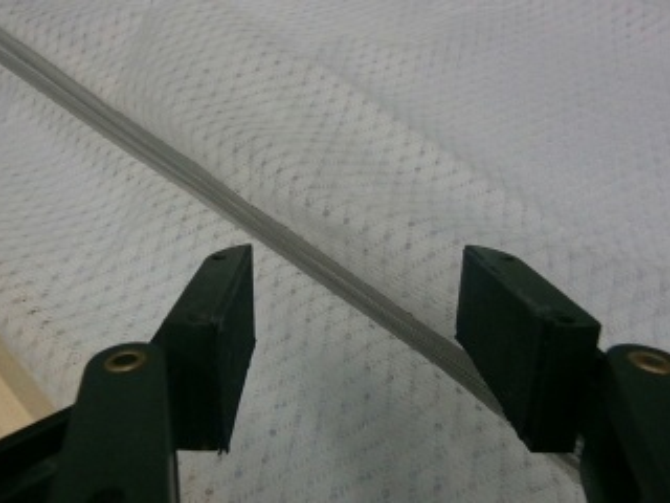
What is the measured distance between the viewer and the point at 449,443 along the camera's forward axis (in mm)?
123

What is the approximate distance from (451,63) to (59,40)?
18.0 centimetres

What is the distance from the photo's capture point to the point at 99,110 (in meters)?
0.19

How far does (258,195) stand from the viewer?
0.16m

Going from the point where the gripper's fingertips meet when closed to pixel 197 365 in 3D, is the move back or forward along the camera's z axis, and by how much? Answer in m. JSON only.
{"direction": "back", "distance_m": 0.042}

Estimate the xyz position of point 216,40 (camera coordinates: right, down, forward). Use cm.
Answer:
(-4.9, -8.7, 18.5)

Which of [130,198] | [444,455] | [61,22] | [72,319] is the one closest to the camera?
[444,455]

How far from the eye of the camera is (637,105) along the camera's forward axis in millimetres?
193

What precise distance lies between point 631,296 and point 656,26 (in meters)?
0.15

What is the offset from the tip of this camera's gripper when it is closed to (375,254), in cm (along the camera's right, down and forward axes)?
(0.8, -0.5, 2.9)

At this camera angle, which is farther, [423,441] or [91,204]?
[91,204]

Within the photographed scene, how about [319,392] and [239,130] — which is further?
[239,130]

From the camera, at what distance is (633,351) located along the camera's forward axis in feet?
0.23

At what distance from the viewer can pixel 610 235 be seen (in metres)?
0.16

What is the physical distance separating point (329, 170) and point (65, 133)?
0.397ft

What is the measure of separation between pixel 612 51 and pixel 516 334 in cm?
19.7

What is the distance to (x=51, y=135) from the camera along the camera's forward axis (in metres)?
0.19

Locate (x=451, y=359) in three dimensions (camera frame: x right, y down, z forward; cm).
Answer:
(3.2, 3.0, 12.8)

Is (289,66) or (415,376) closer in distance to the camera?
(415,376)

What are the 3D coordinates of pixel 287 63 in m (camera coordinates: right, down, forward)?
(-0.019, -0.074, 0.179)

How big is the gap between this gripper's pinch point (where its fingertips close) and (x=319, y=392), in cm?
4.0

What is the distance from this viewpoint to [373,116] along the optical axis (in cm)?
17.0

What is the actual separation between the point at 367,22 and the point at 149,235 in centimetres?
15.7

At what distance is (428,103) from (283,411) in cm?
14.0

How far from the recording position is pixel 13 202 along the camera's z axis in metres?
0.17

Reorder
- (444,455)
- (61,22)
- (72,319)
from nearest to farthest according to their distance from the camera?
(444,455) < (72,319) < (61,22)

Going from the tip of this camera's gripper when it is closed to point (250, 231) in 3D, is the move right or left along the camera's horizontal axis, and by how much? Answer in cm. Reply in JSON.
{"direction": "left", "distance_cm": 3.4}
